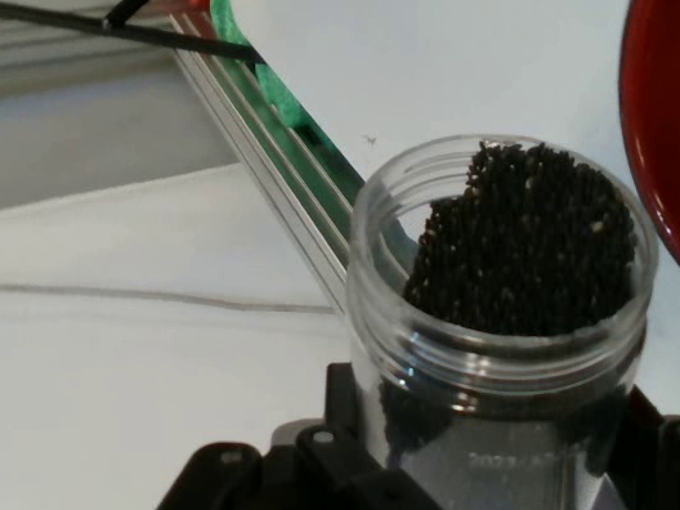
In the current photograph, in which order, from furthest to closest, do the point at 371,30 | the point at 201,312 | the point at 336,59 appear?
1. the point at 201,312
2. the point at 336,59
3. the point at 371,30

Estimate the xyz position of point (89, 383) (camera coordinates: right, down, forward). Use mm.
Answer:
(-221, 114, 686)

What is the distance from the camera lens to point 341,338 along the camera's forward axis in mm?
745

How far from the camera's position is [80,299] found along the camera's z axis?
2.481 feet

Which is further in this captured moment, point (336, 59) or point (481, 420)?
point (336, 59)

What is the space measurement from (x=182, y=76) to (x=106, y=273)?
0.39 metres

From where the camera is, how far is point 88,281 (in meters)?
0.77

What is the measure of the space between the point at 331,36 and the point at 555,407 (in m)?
0.50

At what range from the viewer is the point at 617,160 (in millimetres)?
373

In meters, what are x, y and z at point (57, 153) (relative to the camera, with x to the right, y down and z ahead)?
(-0.332, -0.119, 0.918)

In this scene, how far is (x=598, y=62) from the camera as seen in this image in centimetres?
36.8

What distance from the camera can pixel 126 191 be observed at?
881 mm

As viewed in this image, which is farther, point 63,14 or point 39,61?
point 39,61

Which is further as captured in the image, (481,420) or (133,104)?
(133,104)

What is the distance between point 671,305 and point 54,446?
0.49 m

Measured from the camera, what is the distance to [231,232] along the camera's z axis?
84.3cm

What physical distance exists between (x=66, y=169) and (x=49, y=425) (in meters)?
0.35

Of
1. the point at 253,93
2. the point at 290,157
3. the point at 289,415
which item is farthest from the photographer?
the point at 253,93

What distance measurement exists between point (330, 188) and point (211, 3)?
1.124 feet

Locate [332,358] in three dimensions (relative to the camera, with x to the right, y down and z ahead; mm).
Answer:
(-7, 97, 727)

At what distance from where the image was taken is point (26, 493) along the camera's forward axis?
1.981ft

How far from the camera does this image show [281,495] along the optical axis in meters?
0.14

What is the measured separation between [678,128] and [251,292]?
548 mm
